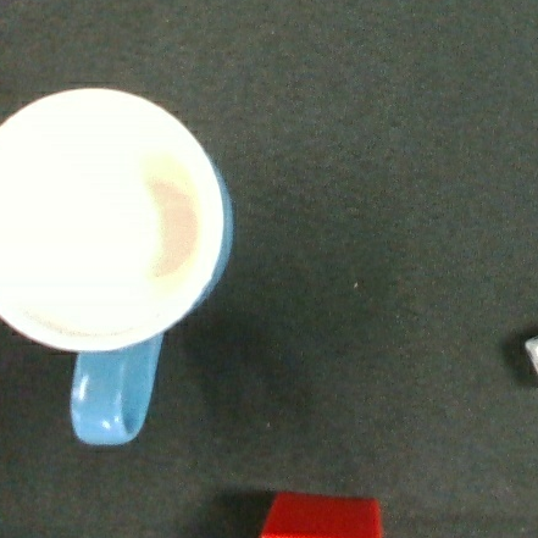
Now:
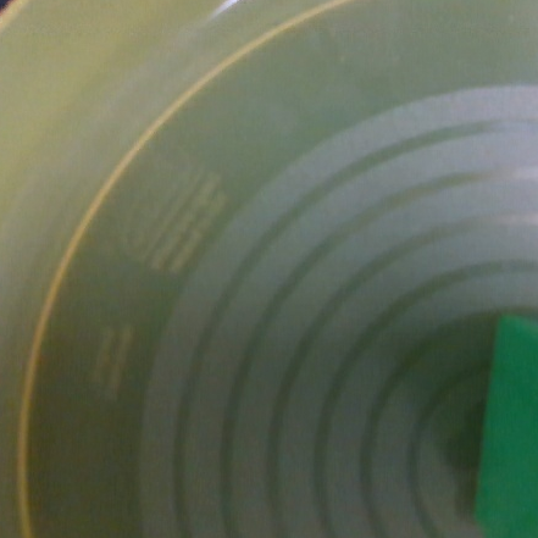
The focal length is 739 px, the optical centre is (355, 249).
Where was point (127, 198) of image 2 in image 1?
out of view
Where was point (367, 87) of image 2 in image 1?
out of view
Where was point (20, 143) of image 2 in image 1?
out of view
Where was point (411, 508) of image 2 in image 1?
out of view
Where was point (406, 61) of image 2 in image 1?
out of view
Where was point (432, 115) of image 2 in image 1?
out of view
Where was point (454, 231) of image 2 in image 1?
out of view
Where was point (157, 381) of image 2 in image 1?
out of view
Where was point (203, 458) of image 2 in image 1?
out of view
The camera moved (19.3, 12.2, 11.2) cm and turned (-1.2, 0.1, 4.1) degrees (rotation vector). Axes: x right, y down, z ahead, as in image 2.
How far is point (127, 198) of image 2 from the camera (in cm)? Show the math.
Same point in image 1: out of view, so can't triangulate
Estimated depth ≈ 11.3 cm
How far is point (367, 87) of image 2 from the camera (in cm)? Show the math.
Same point in image 1: out of view, so can't triangulate
Estimated depth ≈ 11.3 cm
